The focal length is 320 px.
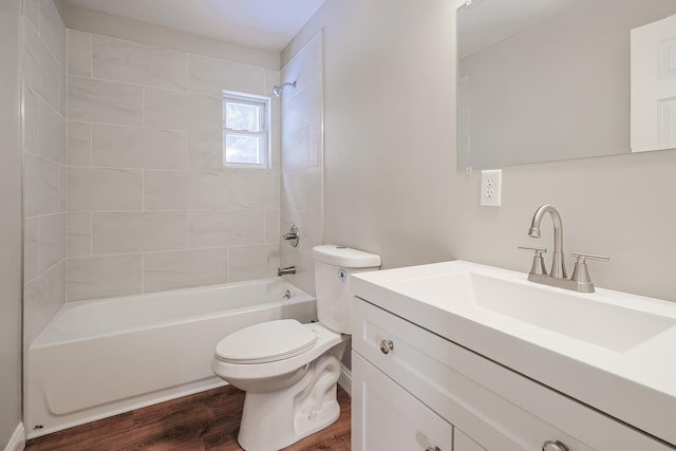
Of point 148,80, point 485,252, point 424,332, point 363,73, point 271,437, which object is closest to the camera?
point 424,332

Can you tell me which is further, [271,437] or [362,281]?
[271,437]

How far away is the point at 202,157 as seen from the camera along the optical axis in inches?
99.8

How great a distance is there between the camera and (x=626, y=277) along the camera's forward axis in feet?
2.67

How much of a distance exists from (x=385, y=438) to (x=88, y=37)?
9.46 feet

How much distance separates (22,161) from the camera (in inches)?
58.2

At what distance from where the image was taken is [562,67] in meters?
0.92

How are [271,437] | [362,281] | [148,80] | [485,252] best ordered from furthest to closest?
1. [148,80]
2. [271,437]
3. [485,252]
4. [362,281]

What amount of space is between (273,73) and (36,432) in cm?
276

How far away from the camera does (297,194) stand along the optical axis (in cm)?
254

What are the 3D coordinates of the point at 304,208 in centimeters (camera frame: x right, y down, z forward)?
(-25, -13, 242)

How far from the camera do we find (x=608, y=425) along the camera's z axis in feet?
1.45

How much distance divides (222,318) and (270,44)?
7.13 feet

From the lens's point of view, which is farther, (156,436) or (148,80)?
(148,80)

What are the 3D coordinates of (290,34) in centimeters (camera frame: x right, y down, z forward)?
(-36, -148, 250)

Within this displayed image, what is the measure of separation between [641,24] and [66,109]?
113 inches

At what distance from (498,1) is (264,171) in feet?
6.82

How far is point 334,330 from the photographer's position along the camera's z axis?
1.70 m

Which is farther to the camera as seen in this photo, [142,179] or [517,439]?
[142,179]

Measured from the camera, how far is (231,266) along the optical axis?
2.68 meters

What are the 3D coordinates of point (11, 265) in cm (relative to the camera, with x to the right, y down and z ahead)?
(-137, 17, 135)

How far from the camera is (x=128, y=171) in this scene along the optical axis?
7.56ft

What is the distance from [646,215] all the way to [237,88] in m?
2.67
